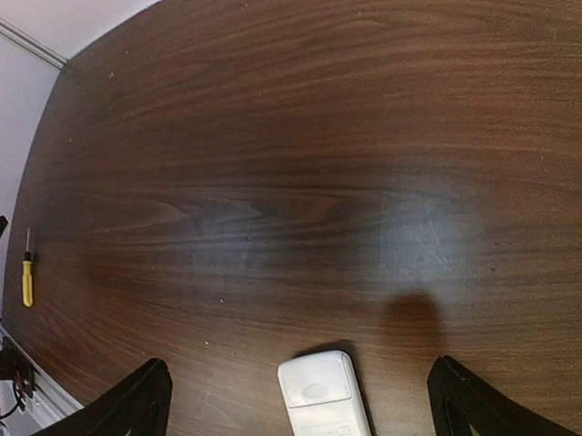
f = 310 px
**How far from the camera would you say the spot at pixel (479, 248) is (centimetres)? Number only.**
18.7

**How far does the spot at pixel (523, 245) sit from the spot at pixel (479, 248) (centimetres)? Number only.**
3.4

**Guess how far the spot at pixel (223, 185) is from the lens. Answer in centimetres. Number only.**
27.9

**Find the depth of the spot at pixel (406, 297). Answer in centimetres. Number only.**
19.9

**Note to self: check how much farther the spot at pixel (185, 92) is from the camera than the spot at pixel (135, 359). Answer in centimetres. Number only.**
6.0

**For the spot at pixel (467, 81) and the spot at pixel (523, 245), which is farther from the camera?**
spot at pixel (467, 81)

